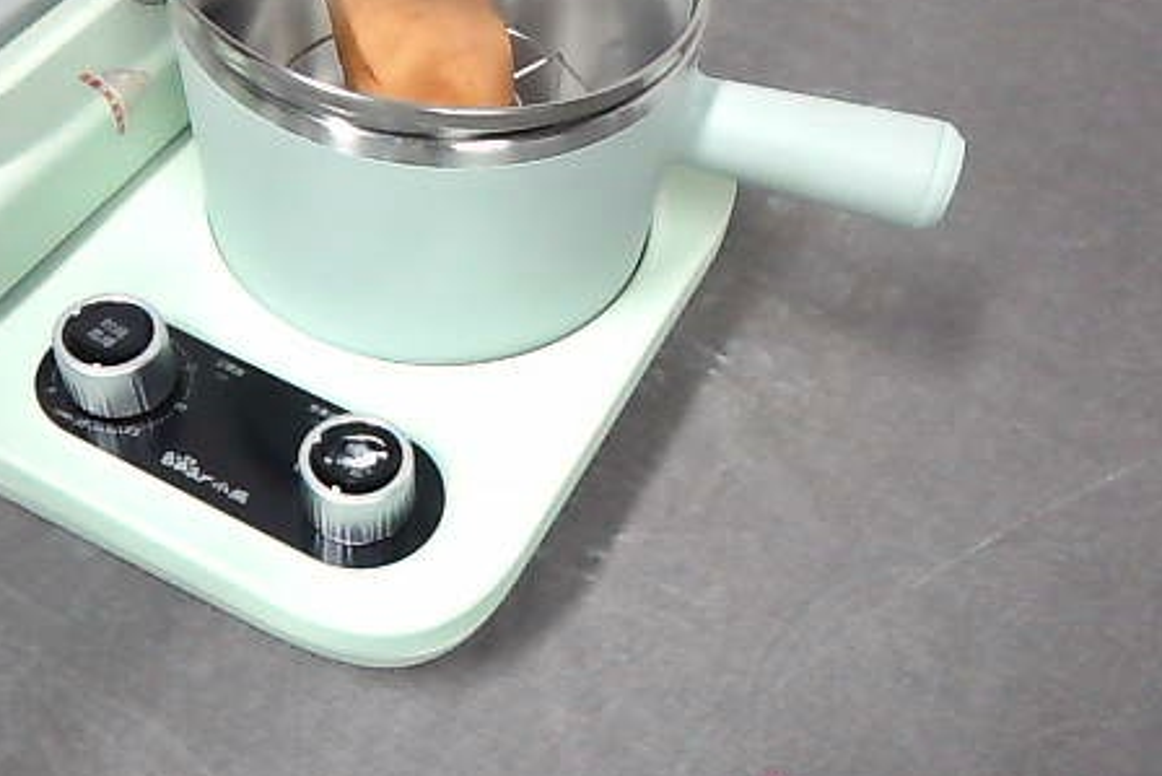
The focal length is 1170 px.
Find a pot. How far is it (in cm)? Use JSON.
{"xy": [411, 232], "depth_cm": 32.7}
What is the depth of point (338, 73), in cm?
38.6
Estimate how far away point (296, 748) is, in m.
0.36
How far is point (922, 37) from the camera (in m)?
0.57
